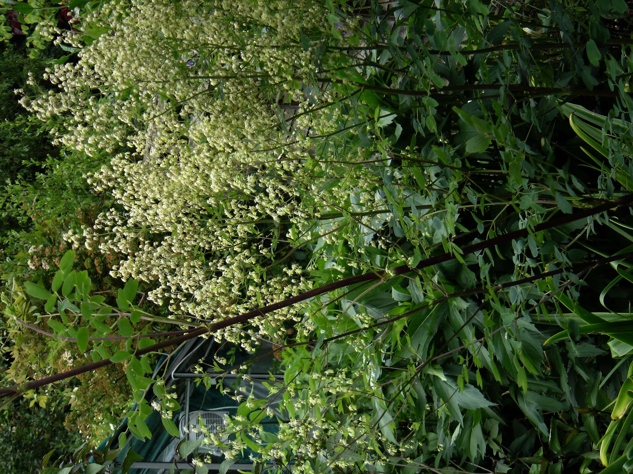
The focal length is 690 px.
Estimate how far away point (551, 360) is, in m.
2.884
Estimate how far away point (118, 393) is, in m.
4.682
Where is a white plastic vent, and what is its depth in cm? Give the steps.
Pixel: (209, 425)
Opposite edges: (182, 418), (228, 437)
Span in pixels = sqrt((228 - 182)^2 + (437 - 418)^2) = 50 px
Real span ≈ 30.4 cm
Distance from the camera = focal length * real span / span in pixels = 690 * 30.4 / 50 = 419.5 cm
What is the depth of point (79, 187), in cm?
507.6
